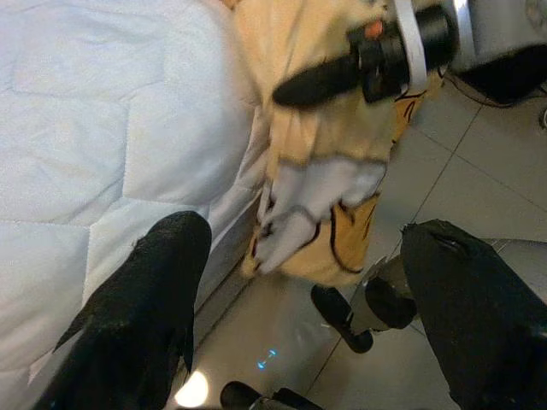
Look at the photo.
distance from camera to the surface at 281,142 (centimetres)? The camera is 30.5 cm from the surface at 281,142.
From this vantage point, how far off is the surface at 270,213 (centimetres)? I'd say 36.7 cm.
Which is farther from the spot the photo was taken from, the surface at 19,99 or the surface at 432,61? It's the surface at 19,99.
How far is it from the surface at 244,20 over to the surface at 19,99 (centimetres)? About 19.9 cm apart.
